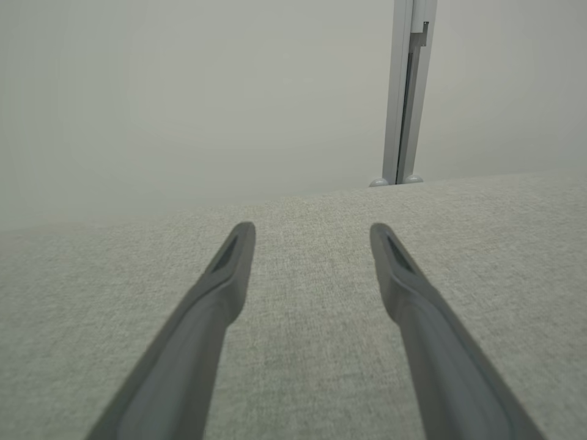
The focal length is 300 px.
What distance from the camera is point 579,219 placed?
181 mm

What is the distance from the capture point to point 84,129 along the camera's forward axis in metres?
0.49

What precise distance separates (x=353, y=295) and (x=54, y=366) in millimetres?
131

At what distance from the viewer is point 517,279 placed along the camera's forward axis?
0.458 ft

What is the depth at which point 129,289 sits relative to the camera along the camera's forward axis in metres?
0.17

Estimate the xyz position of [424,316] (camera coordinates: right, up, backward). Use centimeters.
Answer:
(3.0, -2.2, -6.7)

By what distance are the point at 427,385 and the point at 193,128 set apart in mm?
510

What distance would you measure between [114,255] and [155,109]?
35.3cm

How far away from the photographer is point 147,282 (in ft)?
0.57

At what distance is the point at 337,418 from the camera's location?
9.8cm

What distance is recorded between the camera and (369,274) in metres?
0.16

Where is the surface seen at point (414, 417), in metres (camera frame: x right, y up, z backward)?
(0.039, -0.065, -0.094)

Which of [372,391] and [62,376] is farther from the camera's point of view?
[62,376]

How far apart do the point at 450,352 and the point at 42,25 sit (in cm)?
59.7

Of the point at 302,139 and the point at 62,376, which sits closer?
the point at 62,376

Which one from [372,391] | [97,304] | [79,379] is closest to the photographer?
[372,391]

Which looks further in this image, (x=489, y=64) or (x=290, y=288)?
(x=489, y=64)

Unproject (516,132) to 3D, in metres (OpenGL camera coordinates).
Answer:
(0.429, 0.168, -0.524)

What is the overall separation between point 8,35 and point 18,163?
19.7 cm

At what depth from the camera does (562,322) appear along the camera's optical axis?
0.378 ft

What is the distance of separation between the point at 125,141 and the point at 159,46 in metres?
0.16

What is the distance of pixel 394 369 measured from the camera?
109 millimetres

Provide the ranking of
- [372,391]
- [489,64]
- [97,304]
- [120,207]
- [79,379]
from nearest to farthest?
[372,391]
[79,379]
[97,304]
[489,64]
[120,207]
